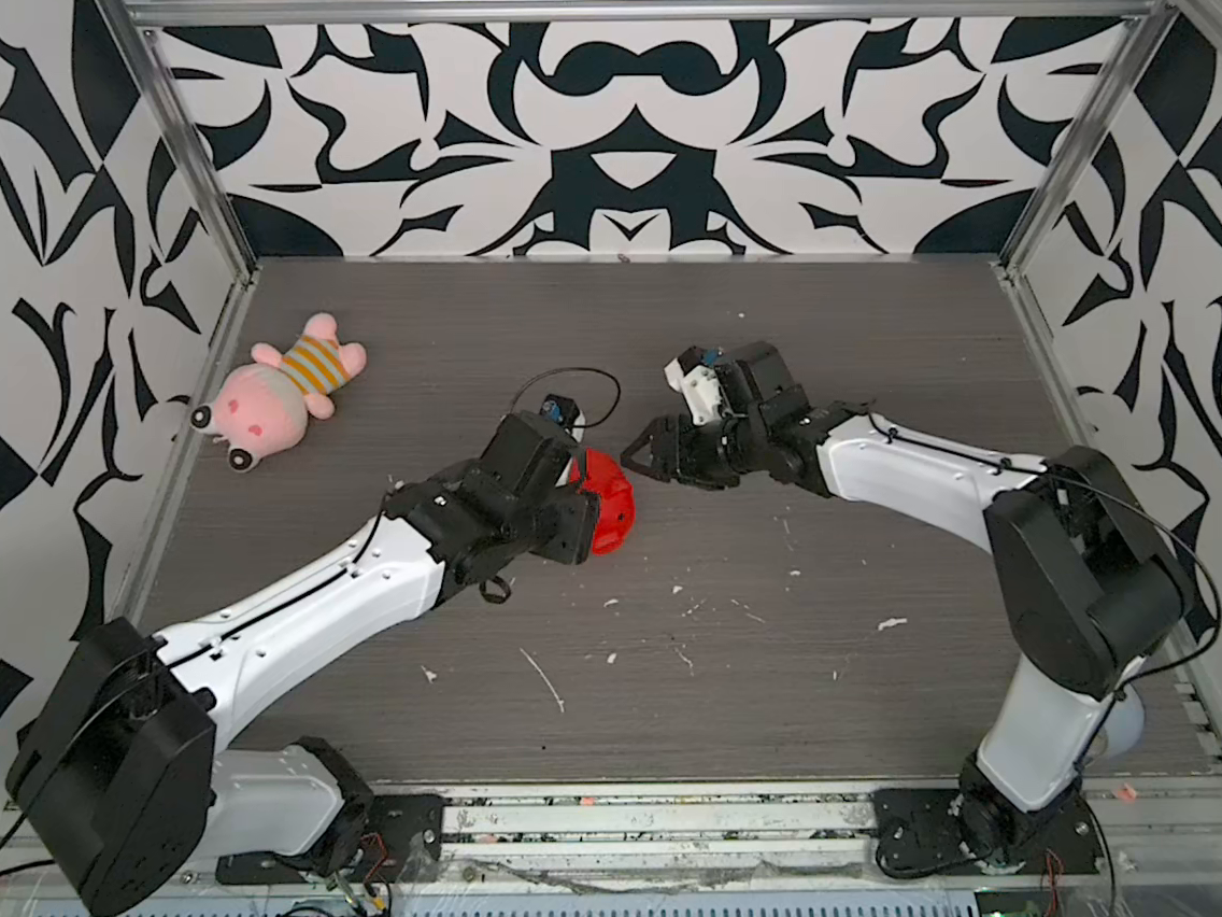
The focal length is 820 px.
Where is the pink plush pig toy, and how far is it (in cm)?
(267, 404), 97.7 cm
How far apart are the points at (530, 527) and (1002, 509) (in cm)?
36.0
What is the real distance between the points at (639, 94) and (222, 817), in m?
0.880
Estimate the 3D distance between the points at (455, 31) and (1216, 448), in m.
0.978
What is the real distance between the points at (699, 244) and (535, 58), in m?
0.382
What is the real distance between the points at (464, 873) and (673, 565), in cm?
36.0
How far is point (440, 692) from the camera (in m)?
0.843
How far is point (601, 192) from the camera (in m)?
1.172
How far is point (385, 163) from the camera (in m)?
1.142
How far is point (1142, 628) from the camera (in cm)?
49.4
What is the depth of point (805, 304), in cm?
122.7
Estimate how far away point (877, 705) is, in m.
0.836
